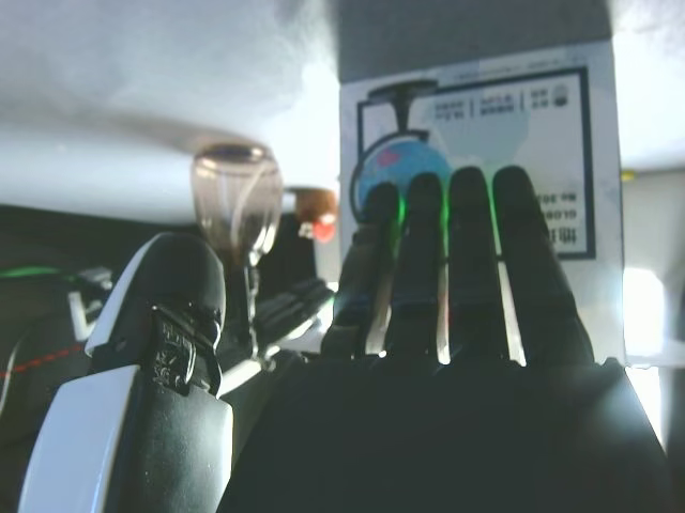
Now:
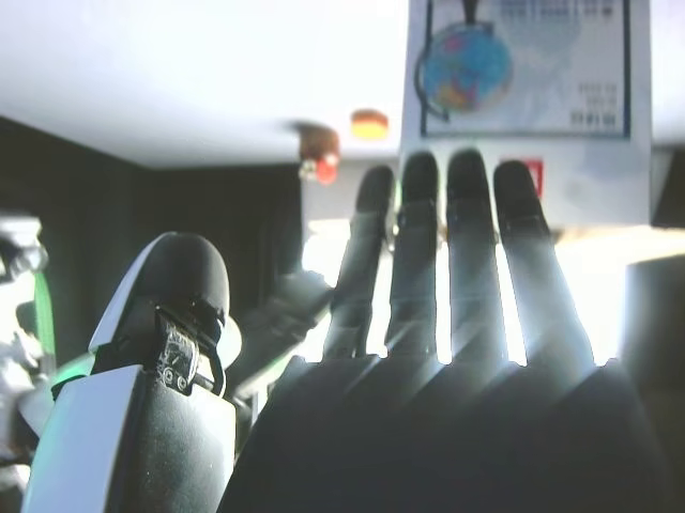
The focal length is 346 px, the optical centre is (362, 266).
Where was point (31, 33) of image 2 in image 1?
[25, 151]
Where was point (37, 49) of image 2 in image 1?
[36, 160]
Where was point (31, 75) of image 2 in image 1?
[40, 176]
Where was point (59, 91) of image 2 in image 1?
[69, 183]
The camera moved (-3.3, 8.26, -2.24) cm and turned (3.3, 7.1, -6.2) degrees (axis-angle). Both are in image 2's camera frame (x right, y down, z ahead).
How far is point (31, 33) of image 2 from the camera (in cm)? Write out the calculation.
In image 1: (25, 151)
Lens distortion: too large to triangulate
Depth by eye ≈ 28.4 cm
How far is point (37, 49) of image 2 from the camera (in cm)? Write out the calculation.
In image 1: (36, 160)
Lens distortion: too large to triangulate
Depth by eye ≈ 30.4 cm
